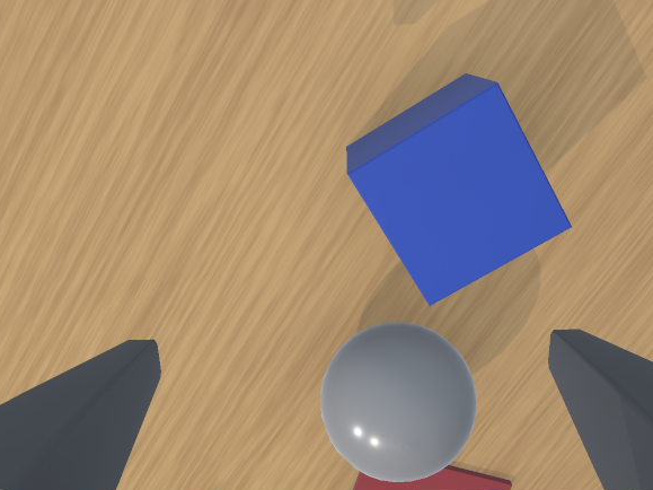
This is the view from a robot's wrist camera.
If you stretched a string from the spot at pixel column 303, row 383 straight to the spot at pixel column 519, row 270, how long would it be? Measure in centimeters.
9.9 centimeters.

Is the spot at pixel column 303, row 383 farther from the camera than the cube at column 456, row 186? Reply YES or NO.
YES.

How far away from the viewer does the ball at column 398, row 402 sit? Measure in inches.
7.8 inches.

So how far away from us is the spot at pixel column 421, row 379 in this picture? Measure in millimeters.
202 millimeters.

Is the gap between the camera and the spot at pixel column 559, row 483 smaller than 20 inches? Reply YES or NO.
YES.

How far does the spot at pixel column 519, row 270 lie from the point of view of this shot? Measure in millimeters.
240 millimeters.

